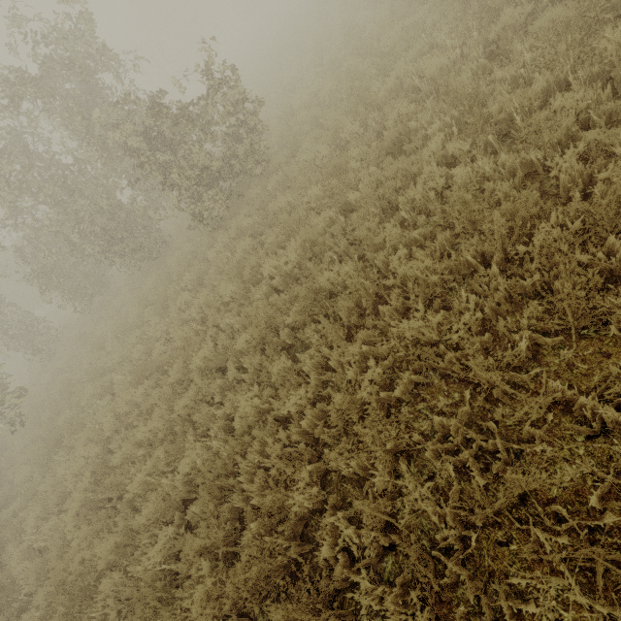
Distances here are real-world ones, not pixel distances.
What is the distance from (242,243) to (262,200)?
93.3 inches

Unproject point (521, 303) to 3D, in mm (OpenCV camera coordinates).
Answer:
(2302, -79, 3387)

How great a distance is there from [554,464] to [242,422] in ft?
12.7

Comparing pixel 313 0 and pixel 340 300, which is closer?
pixel 340 300

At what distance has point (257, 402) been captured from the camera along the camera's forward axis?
459 cm

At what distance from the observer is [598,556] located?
6.82 feet

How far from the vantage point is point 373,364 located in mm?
3721

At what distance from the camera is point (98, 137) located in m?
9.55

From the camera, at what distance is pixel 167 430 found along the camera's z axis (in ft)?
20.1

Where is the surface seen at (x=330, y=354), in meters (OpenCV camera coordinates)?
(0.29, 0.65, 4.55)

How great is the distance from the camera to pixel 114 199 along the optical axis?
1225 cm

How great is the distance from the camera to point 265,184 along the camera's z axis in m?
9.12

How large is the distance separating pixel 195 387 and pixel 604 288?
5967mm

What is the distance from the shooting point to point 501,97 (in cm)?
471

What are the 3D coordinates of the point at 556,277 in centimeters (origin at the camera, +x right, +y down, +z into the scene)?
(251, -33, 317)

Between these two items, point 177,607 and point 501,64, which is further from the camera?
point 501,64

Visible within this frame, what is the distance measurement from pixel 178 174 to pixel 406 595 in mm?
9229

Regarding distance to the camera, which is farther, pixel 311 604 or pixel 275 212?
pixel 275 212

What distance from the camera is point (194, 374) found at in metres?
6.43

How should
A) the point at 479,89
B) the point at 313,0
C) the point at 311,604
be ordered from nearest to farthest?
1. the point at 311,604
2. the point at 479,89
3. the point at 313,0

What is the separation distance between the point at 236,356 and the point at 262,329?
76cm

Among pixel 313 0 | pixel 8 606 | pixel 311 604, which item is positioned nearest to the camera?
pixel 311 604

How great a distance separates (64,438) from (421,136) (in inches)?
492
